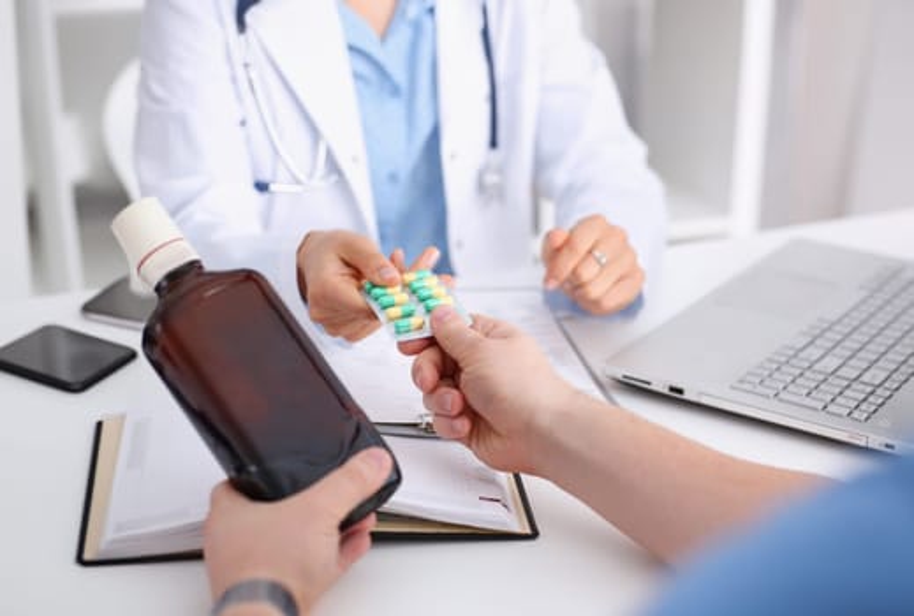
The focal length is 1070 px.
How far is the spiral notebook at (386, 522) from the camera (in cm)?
65.4
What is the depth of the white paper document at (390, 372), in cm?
84.6
